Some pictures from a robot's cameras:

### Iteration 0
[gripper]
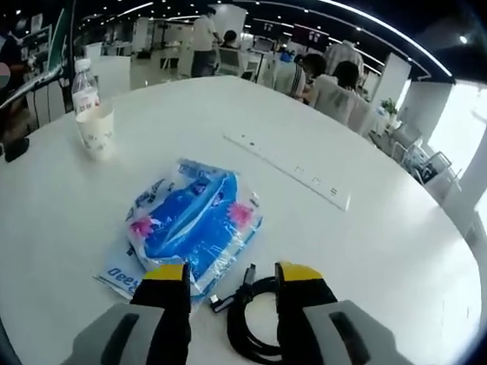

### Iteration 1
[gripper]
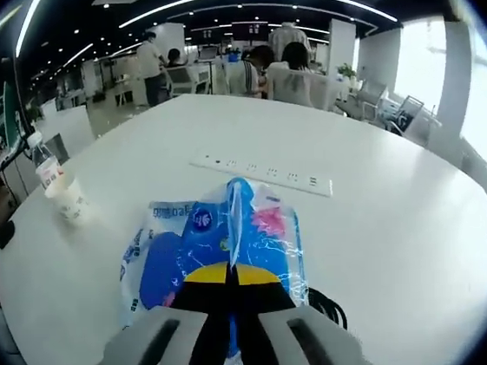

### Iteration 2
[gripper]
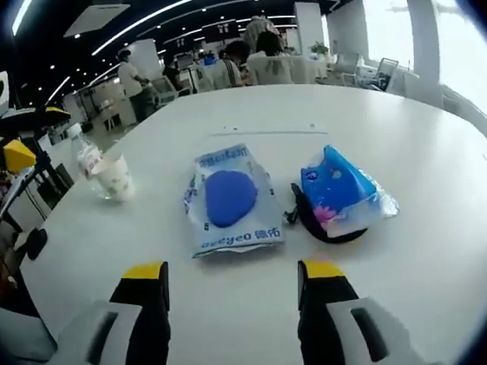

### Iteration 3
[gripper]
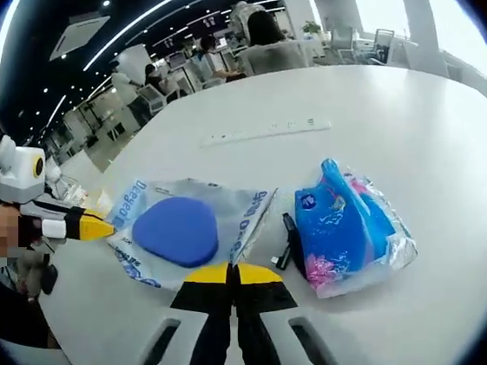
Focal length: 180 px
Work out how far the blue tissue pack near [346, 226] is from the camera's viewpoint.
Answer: 5.2 inches.
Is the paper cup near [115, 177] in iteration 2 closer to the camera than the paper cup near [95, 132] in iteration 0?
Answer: No.
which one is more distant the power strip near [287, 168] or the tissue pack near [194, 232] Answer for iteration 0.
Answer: The power strip.
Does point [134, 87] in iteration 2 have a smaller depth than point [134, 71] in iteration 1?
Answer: Yes.
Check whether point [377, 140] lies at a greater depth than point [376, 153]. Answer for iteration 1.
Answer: Yes.
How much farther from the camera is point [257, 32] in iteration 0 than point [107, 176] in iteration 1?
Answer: 87.3 inches.
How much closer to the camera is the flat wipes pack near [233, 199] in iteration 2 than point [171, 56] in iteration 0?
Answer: 141.5 inches.
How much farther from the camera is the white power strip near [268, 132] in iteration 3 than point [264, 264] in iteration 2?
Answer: 7.2 inches.
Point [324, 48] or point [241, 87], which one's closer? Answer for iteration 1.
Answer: Point [241, 87].
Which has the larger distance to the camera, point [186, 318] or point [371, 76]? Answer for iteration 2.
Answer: Point [371, 76].
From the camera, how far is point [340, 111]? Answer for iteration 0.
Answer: 43.4 inches.
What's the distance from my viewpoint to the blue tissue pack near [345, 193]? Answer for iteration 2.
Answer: 7.0 inches.
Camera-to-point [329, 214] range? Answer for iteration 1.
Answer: 10.8 inches.
